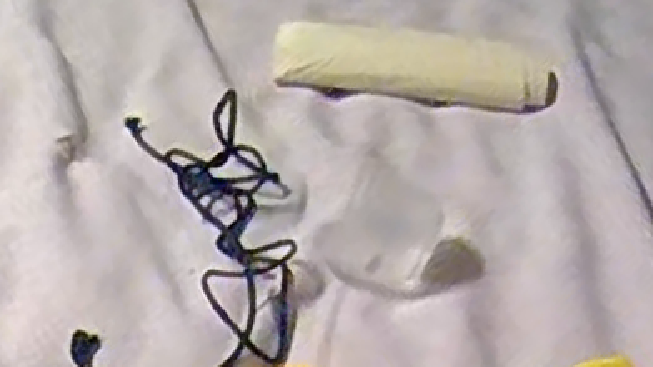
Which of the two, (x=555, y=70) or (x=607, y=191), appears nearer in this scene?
(x=607, y=191)

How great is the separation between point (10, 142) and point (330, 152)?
0.605 feet

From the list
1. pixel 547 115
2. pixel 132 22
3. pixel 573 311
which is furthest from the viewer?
pixel 132 22

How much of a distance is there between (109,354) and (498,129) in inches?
11.58

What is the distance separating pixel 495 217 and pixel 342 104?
0.147m

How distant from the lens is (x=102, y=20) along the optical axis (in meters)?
0.753

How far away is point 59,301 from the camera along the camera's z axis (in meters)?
0.519

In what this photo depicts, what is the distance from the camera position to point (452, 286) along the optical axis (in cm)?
54.2

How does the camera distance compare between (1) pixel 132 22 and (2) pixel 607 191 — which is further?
(1) pixel 132 22

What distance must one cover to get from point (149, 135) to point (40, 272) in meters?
0.138

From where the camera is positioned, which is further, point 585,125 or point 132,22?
point 132,22

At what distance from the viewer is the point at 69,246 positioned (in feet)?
1.814

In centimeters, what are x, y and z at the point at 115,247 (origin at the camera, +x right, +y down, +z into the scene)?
(-10.8, 3.3, 55.5)

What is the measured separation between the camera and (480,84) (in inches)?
27.62

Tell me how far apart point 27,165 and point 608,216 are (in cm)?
32.3

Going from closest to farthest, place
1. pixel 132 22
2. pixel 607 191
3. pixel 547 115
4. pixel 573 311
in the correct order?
pixel 573 311 → pixel 607 191 → pixel 547 115 → pixel 132 22

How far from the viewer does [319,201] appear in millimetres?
604

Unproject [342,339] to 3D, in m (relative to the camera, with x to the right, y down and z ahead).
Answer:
(0.008, 0.075, 0.519)

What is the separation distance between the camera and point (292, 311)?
0.524m

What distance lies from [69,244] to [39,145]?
9.1 cm

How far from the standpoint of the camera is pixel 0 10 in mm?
757

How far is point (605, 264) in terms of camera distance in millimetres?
556

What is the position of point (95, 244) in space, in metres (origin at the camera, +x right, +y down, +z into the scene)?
(-0.118, 0.031, 0.555)
